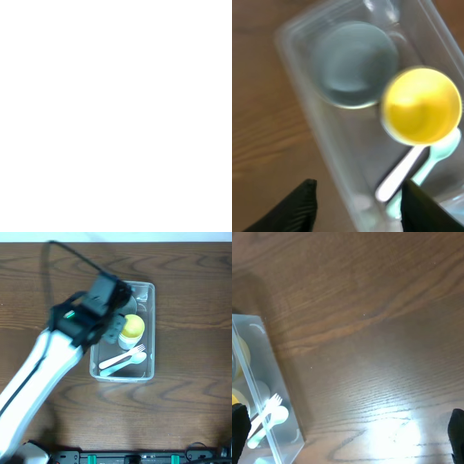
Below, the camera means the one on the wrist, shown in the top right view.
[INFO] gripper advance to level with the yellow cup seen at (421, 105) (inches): 7
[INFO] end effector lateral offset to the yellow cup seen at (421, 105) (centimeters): right: 8
